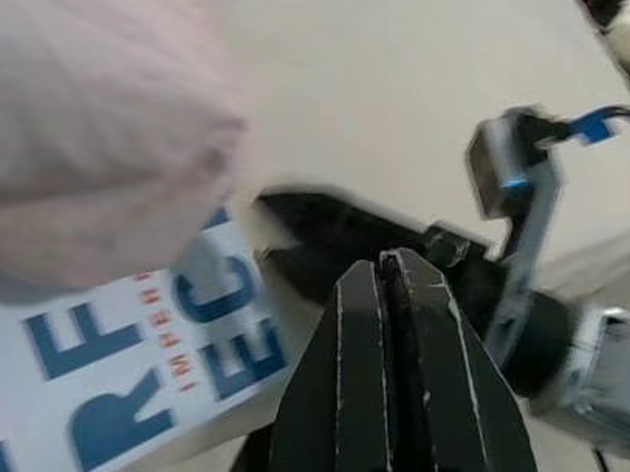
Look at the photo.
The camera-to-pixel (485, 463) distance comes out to 2.6 inches.
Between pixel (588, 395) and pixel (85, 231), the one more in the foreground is pixel (85, 231).
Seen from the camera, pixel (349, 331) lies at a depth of 3.2 inches.
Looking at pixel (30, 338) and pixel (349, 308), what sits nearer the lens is pixel (349, 308).
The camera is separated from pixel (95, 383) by 9.2 inches.
